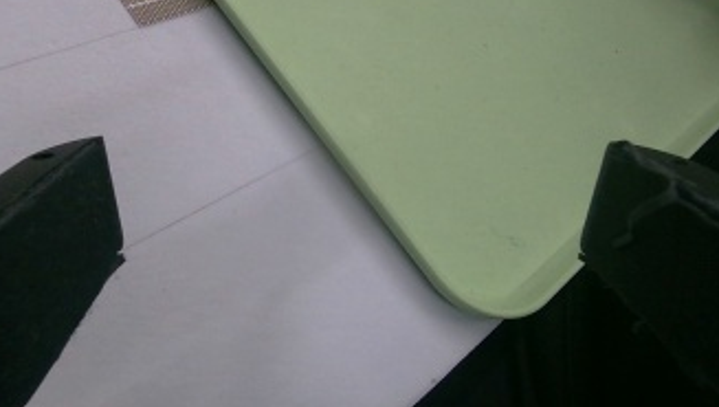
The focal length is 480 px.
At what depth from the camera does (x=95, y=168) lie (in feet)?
0.255

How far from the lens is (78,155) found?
0.242ft

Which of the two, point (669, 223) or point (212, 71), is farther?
point (212, 71)

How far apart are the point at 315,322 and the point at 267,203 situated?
0.170 ft

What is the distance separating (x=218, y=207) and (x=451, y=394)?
0.384ft

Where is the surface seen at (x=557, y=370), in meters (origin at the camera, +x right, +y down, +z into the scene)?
(0.087, 0.074, 0.218)

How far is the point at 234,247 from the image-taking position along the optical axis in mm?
181

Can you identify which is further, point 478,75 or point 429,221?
point 478,75

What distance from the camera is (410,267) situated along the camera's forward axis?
8.11 inches

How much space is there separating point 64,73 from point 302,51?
106mm

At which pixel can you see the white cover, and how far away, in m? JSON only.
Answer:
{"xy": [216, 300], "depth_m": 0.170}

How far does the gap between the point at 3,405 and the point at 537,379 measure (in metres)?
0.203

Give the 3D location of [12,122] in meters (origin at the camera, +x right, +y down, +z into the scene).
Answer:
(-0.133, -0.031, 0.171)

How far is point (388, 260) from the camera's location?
20.4 cm

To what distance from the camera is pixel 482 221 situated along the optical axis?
224mm

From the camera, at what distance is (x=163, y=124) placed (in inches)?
7.60

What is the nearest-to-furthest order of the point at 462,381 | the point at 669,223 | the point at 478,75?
the point at 669,223 < the point at 462,381 < the point at 478,75

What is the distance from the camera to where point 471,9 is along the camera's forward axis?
0.290 metres
